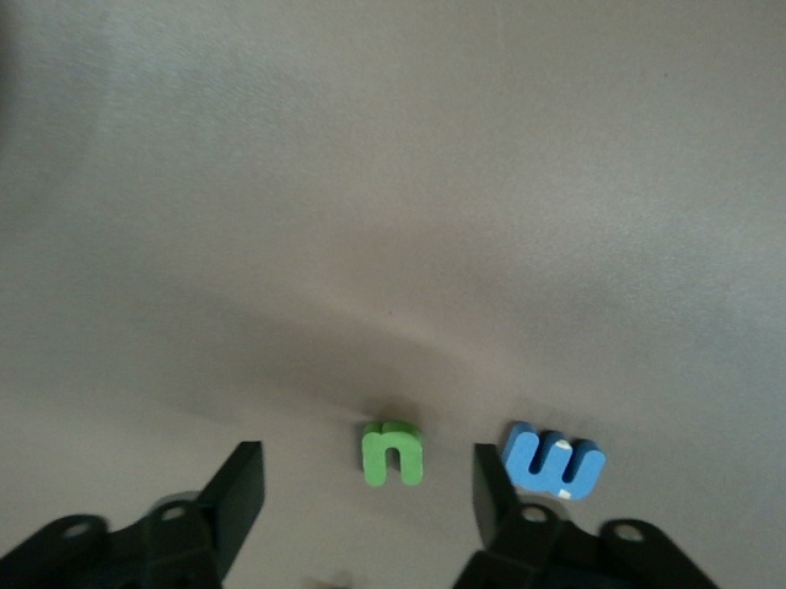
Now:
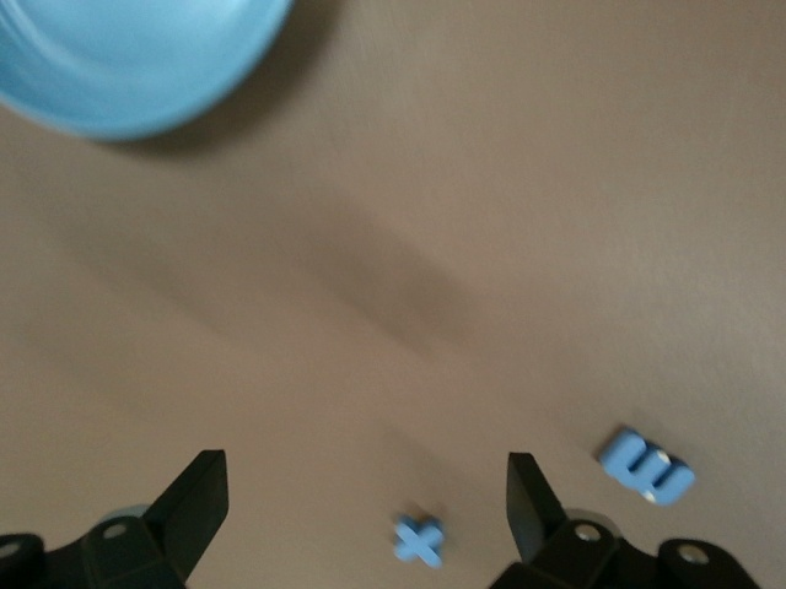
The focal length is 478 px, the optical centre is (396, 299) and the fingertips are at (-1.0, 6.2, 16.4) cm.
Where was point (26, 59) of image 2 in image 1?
out of view
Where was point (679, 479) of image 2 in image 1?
[588, 464]
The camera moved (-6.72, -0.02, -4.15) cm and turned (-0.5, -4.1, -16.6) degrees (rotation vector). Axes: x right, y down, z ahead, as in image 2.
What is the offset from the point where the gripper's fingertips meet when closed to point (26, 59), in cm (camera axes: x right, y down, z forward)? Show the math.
Match in image 1: out of view, so can't triangulate
Depth ~ 21.9 cm
Right of the camera ~ -17.1 cm
Down from the camera ~ -11.1 cm
From the fingertips = (right, down, depth) - fingertips = (-17.1, -11.1, 21.9) - (-1.0, 6.2, 16.4) = (-16.1, -17.3, 5.5) cm
Between the fingers? no
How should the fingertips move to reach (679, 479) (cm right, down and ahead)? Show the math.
Match in image 1: (588, 464)
Lens distortion: small
With the camera's turn undone = (588, 464) rotated by (0.5, 4.1, 16.6) degrees = (571, 518)
Disparity in x = 571 - 679 = -108 px
Pixels from centre = 571 - 396 = 175 px
Depth = (focal length * move right - pixels from centre * move ahead) / disparity = (478 * (-6.72) - 175 * (-4.15)) / (-108) = (-3212.16 - (-726.25)) / (-108) = -2485.91 / (-108) = 23.0 cm
Right of the camera ~ 13.8 cm
Down from the camera ~ 8.8 cm
From the fingertips = (right, down, depth) - fingertips = (13.8, 8.8, 23.0) - (-1.0, 6.2, 16.4) = (14.8, 2.6, 6.6) cm
Between the fingers? no
